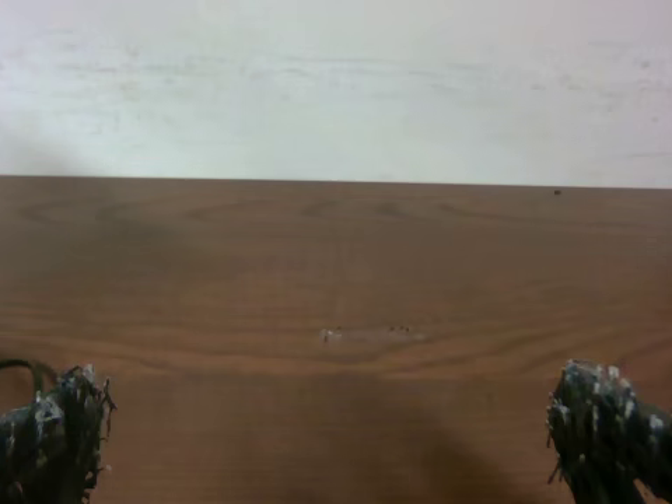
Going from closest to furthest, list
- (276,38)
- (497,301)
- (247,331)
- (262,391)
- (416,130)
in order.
(262,391) → (247,331) → (497,301) → (276,38) → (416,130)

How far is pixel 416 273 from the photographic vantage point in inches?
16.60

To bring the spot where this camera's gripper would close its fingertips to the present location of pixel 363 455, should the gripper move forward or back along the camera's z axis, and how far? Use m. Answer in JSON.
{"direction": "forward", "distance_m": 0.165}

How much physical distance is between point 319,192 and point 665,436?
1.700ft

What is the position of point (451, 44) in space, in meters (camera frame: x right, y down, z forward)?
(0.131, -0.237, 0.522)

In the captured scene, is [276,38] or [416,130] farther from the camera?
[416,130]

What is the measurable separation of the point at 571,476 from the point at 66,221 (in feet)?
1.74

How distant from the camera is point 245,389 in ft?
0.97

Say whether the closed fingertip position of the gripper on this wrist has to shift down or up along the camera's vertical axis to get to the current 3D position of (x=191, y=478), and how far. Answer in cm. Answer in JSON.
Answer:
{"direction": "down", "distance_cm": 8.8}

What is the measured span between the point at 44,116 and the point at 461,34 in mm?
513

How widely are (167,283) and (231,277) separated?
0.185 feet

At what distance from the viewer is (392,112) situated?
55.9 centimetres

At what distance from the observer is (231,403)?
287mm

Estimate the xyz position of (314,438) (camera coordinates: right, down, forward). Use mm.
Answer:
(-13, 110, 267)

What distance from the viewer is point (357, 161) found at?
0.59m

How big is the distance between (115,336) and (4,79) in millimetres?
403

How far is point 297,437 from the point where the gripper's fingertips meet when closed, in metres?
0.19

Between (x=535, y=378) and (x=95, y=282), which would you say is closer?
(x=535, y=378)

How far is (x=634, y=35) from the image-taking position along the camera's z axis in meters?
0.52

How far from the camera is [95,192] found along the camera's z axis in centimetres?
54.9

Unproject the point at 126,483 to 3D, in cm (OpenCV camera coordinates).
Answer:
(-11.3, 12.5, 23.8)

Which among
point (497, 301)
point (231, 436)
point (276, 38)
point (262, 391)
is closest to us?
point (231, 436)

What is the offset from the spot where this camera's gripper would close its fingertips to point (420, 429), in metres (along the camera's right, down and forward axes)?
(0.055, 0.072, 0.181)

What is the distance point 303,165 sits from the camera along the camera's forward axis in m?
0.59

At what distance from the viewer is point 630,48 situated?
1.742 feet

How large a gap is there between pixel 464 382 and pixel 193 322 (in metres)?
0.20
